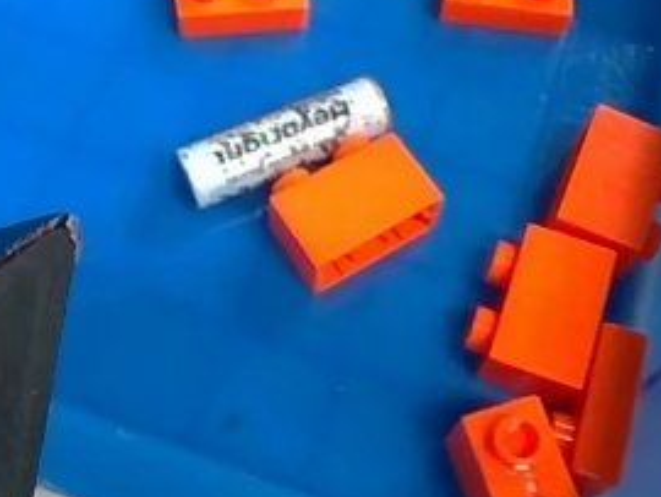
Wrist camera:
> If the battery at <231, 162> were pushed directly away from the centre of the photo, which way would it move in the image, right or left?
Left
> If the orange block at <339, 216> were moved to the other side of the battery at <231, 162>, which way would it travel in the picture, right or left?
Left
